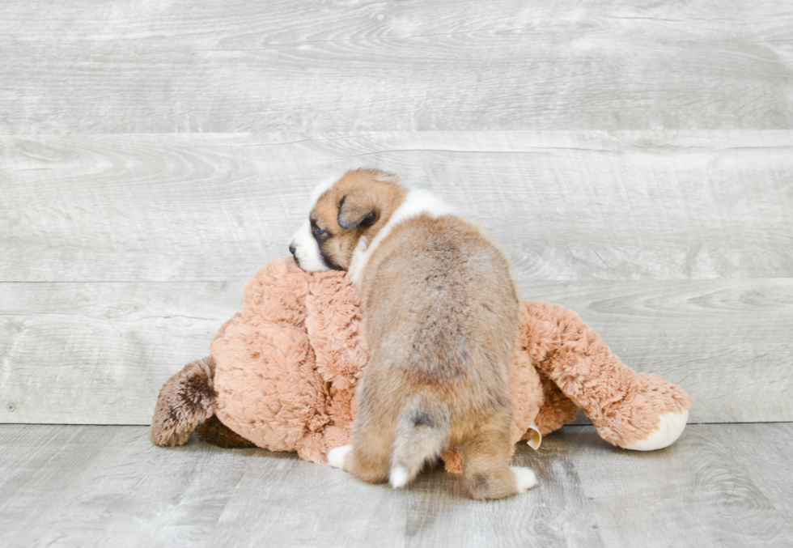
depth to the plush toy seen at (329, 354): 74 cm
length estimate for the plush toy seen at (329, 354): 44 cm
the plush toy seen at (329, 354)_width: 18 cm
the puppy seen at (421, 332) width, estimated: 12 cm
est. distance the plush toy seen at (329, 354) to the puppy seen at (421, 332): 11 cm
